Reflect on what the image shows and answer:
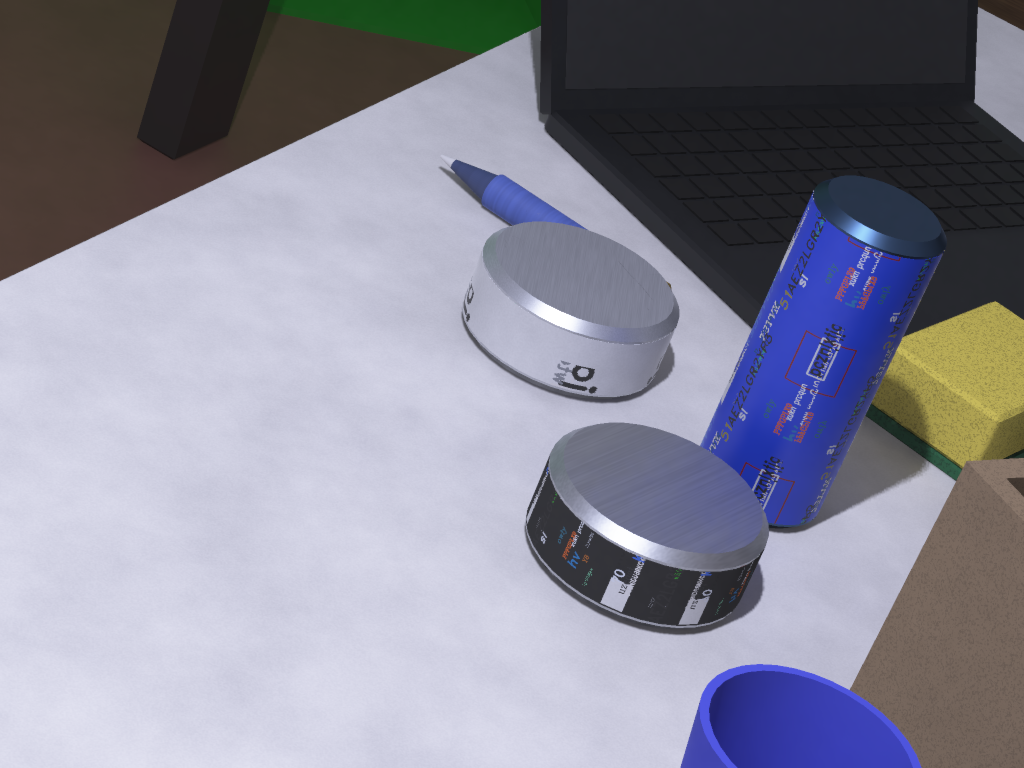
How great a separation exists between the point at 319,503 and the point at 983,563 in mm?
237

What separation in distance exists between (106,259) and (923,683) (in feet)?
1.186

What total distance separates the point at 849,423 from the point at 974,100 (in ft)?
1.586

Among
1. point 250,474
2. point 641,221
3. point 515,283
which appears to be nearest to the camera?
point 250,474

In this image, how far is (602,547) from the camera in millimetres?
938

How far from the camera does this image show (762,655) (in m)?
0.963

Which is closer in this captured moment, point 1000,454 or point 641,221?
point 1000,454

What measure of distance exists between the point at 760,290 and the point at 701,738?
0.432 metres

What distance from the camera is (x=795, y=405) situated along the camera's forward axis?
1003 mm

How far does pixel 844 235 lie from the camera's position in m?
0.970

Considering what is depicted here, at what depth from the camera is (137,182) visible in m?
2.441

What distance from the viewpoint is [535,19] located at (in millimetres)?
3027

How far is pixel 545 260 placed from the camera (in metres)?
1.083

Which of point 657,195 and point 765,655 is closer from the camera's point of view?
point 765,655

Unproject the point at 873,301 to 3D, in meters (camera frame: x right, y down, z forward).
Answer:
(0.132, -0.030, 0.978)

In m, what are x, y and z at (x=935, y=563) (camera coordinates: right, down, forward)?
(0.141, 0.060, 0.890)

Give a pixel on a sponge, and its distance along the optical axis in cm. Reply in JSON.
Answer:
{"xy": [957, 390], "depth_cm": 110.6}

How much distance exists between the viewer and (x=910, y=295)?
98.4cm
